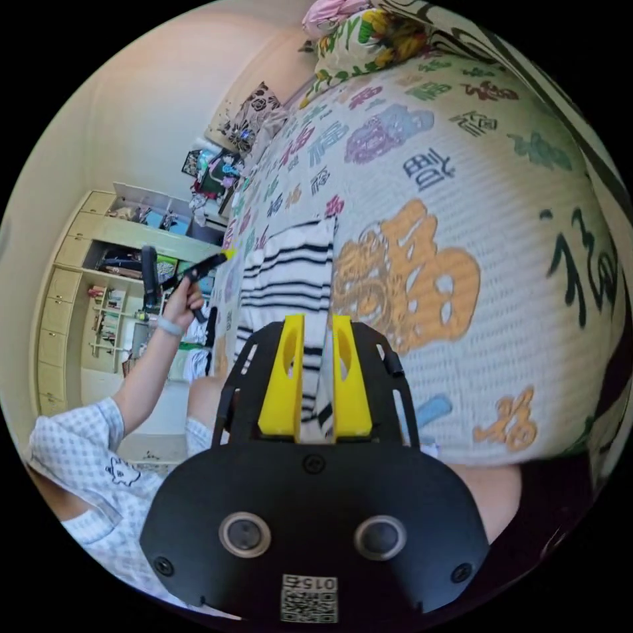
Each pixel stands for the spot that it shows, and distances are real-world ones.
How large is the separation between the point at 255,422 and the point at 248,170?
1.824 meters

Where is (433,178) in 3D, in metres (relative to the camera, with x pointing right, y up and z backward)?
(0.153, 0.183, -0.177)

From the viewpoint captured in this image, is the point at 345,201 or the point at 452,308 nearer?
the point at 452,308

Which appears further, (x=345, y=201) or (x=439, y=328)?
(x=345, y=201)

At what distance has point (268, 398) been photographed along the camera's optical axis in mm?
68

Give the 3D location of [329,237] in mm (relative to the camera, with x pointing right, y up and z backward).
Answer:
(22, 139, -310)

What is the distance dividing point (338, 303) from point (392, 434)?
0.735 ft

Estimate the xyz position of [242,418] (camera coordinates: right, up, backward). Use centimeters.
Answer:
(-2.8, -3.8, -6.0)

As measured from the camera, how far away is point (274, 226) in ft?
1.665

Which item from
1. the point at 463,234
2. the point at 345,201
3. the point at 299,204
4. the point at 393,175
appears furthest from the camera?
the point at 299,204

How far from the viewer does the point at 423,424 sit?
0.150 metres

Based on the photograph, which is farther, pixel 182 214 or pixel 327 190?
pixel 182 214

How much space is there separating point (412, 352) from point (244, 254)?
0.711 meters

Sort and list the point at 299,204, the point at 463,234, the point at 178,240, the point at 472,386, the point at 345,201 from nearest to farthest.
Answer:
1. the point at 472,386
2. the point at 463,234
3. the point at 345,201
4. the point at 299,204
5. the point at 178,240

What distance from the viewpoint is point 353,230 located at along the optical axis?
0.889 feet

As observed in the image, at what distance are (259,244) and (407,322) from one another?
1.751ft

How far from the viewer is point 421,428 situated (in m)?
0.150

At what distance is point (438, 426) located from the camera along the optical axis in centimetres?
13.9

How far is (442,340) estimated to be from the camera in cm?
15.7

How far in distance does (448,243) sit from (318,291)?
8.00 inches

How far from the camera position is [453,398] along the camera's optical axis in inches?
5.35

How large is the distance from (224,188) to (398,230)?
248.3cm

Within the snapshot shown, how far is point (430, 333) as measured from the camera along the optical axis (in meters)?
0.167
